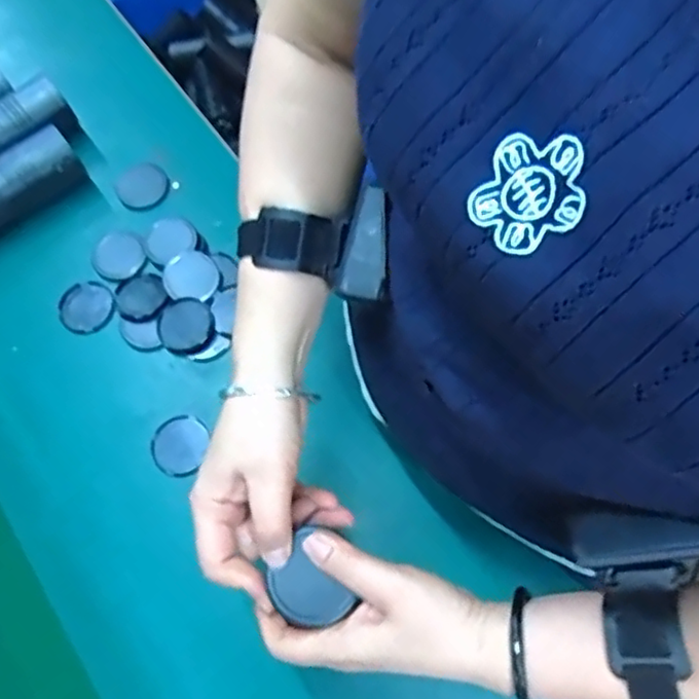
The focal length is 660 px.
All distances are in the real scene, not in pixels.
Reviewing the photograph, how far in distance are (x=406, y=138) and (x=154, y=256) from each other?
0.449 meters

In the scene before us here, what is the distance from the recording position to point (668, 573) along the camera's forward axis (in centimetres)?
33.3

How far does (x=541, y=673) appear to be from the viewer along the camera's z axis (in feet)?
1.093

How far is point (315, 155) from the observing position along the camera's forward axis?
0.378 m

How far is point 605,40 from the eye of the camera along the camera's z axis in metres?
0.183

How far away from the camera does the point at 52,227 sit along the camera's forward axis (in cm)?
65.7

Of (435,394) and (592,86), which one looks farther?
(435,394)

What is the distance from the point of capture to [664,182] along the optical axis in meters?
0.179

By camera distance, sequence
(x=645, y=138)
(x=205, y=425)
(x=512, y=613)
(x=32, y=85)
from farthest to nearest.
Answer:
(x=32, y=85) → (x=205, y=425) → (x=512, y=613) → (x=645, y=138)

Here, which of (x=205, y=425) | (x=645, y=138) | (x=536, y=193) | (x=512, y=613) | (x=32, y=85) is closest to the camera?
(x=645, y=138)

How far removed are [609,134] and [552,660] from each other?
0.856 feet

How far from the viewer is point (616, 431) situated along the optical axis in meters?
0.206

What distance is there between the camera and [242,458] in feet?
1.208

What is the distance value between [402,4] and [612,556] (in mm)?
275

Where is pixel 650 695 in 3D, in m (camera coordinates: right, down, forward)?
(0.140, 0.161, 0.309)

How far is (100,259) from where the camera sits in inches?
24.84

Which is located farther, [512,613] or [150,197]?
[150,197]

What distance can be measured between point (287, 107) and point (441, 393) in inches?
7.27

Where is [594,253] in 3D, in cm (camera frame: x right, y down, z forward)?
(7.1, -2.8, 19.1)

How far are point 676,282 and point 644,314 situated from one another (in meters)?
0.012

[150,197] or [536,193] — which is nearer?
[536,193]

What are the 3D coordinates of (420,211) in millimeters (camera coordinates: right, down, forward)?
(25, -48, 228)

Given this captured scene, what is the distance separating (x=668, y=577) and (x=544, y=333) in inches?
7.85
